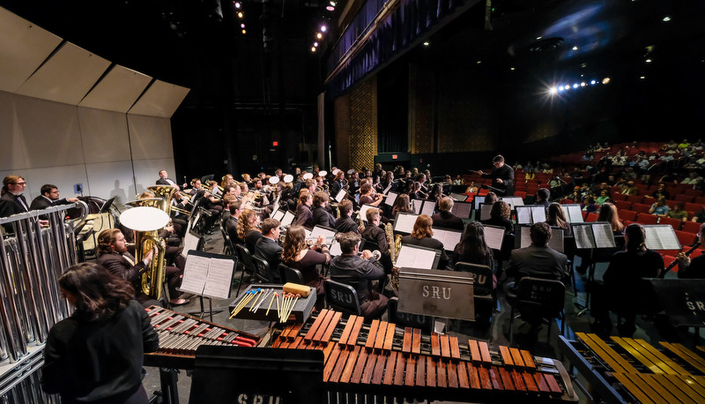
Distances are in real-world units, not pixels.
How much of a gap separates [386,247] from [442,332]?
1.45m

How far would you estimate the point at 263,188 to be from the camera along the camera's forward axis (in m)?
10.4

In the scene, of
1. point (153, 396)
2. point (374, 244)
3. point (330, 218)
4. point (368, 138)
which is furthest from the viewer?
point (368, 138)

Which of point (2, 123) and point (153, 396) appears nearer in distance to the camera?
point (153, 396)

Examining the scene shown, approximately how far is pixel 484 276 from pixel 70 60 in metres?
9.92

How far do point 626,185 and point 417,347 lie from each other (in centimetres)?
1098

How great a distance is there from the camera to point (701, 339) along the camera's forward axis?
13.1ft

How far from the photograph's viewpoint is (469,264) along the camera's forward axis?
3.97 meters

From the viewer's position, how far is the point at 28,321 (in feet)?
8.34

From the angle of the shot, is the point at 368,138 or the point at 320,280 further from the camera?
the point at 368,138

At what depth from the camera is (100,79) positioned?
30.3 ft

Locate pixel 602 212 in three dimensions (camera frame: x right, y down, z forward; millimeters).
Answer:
(3978, 161, 5320)

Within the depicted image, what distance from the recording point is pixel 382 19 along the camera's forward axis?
21.6 ft

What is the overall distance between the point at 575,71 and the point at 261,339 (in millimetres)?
21675

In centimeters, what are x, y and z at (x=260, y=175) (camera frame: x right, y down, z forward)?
(-340, -99, 1232)

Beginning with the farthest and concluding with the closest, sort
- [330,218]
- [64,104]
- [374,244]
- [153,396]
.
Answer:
[64,104] → [330,218] → [374,244] → [153,396]

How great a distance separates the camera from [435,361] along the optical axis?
8.12ft

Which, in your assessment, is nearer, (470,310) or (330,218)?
(470,310)

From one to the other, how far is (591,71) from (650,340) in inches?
755

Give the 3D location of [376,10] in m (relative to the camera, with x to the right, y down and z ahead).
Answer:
(0.50, -3.95, 6.89)

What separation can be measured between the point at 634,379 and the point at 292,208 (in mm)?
7486

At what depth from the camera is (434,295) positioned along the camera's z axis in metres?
2.63

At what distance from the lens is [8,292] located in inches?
91.7
